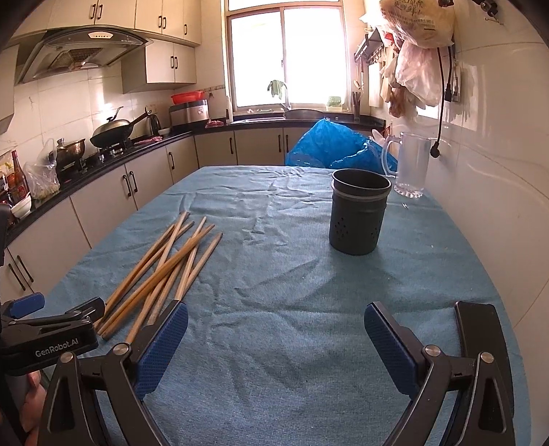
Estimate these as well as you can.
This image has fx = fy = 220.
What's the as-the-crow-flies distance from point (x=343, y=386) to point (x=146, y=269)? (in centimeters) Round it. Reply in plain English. Straight-line distance, point (x=343, y=386) to point (x=146, y=269): 28cm.
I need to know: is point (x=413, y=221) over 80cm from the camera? No.
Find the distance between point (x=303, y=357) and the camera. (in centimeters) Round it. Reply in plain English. The camera sees point (x=303, y=357) at a depth of 17cm.
